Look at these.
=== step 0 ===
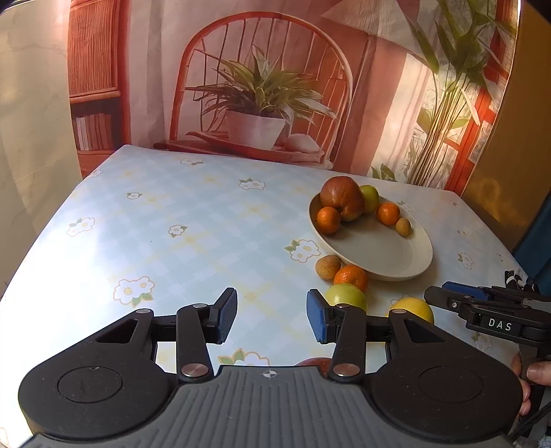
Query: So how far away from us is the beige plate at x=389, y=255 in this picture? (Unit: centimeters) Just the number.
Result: 33.6
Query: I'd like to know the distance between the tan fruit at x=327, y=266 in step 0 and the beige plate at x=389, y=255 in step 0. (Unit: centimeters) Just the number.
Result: 12.1
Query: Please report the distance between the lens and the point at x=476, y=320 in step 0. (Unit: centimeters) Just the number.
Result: 15.5
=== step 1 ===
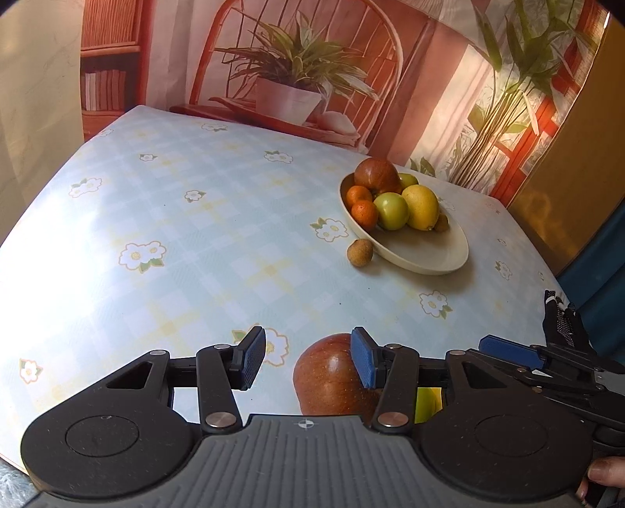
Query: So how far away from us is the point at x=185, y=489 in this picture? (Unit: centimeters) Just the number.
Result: 3.8
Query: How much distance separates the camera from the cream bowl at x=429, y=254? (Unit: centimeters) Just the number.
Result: 35.5
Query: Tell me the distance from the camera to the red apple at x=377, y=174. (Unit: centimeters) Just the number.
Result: 35.5
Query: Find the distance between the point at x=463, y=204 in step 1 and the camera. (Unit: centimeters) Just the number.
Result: 52.1
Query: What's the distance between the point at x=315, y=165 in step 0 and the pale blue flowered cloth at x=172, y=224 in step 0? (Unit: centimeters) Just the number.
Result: 43.6
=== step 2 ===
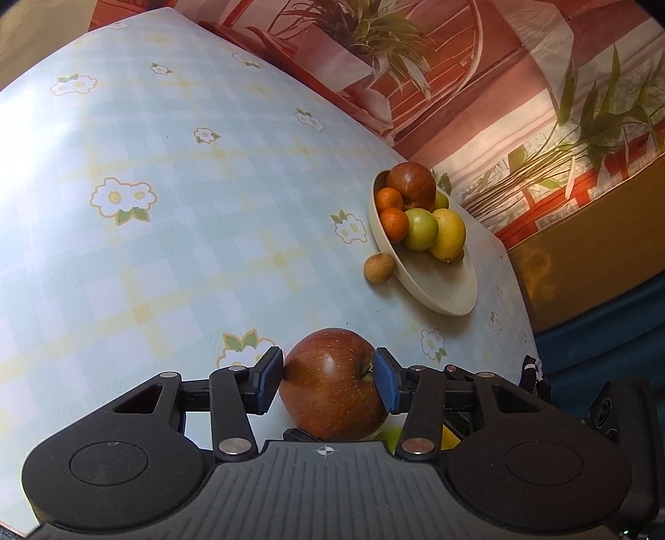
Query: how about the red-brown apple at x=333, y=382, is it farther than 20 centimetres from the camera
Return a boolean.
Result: False
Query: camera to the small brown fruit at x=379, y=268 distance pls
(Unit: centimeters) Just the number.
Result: 26.9
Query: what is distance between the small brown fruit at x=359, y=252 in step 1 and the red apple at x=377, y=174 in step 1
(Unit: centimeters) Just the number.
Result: 12.5
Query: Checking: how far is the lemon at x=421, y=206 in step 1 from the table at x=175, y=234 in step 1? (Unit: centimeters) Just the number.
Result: 29.0
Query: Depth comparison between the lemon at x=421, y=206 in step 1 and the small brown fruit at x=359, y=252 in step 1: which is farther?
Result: lemon
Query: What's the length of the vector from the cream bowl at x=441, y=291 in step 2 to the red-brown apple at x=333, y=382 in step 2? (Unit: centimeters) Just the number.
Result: 25.5
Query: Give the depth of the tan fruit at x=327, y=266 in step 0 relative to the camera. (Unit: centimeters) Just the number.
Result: 27.6
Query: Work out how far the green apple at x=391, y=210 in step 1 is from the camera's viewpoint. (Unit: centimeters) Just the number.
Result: 33.0
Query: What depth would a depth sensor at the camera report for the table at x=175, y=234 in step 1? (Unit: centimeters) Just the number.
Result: 26.7
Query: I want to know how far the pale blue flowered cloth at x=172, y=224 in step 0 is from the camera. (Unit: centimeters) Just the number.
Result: 32.3
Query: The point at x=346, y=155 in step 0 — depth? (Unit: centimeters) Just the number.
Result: 63.5
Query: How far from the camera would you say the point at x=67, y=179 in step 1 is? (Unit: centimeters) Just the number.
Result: 26.9
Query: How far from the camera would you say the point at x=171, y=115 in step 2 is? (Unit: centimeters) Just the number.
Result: 22.0
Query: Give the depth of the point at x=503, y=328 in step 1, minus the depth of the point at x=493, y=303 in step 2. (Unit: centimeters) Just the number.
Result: -15.3
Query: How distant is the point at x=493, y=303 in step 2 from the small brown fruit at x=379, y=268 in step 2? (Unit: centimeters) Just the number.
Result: 30.5
